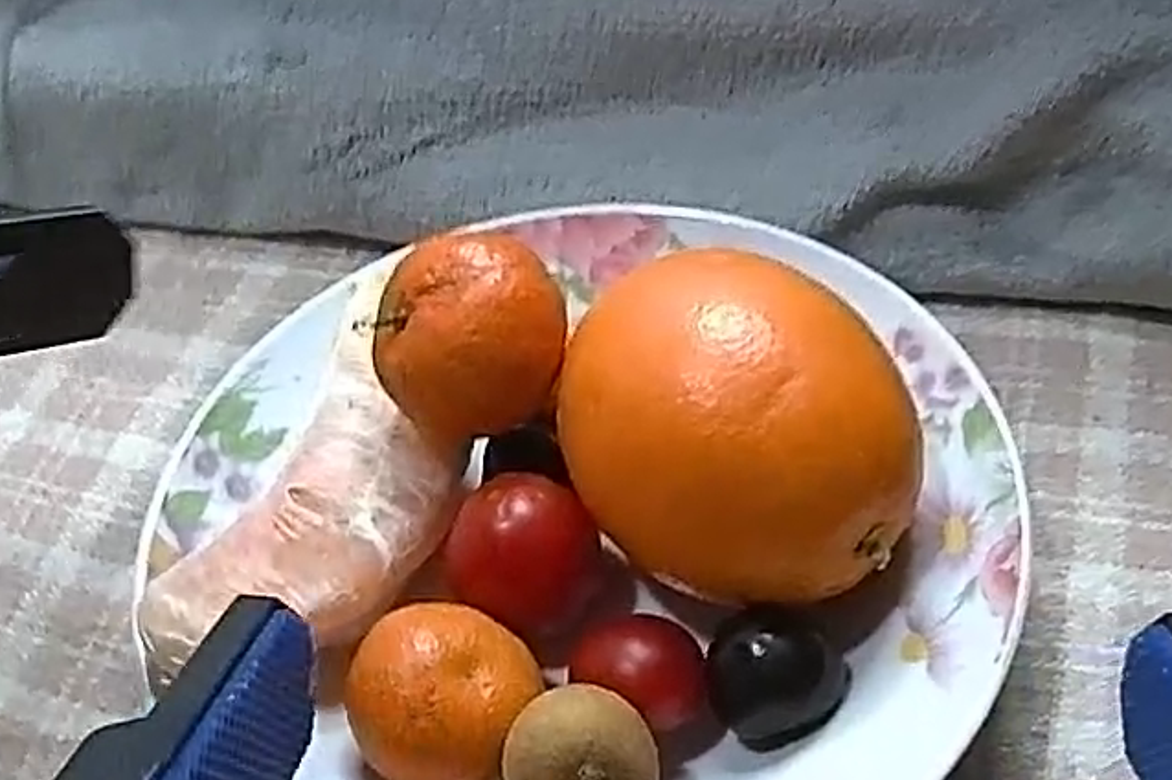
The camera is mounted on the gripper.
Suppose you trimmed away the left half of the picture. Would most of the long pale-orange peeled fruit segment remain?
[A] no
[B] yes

A

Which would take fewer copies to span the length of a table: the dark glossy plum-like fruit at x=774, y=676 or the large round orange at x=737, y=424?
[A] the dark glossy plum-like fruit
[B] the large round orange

B

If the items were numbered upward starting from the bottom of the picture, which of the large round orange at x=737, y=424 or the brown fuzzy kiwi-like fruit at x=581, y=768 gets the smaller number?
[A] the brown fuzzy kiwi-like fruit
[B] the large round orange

A

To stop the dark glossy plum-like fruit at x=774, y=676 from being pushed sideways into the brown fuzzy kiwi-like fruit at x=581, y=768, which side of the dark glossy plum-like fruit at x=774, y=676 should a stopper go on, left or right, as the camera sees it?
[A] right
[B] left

B

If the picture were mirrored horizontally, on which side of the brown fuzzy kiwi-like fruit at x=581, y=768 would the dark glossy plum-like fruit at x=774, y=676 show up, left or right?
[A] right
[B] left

B

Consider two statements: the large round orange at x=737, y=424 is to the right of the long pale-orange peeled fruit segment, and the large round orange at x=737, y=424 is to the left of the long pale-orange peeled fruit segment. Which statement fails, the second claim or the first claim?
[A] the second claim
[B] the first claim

A

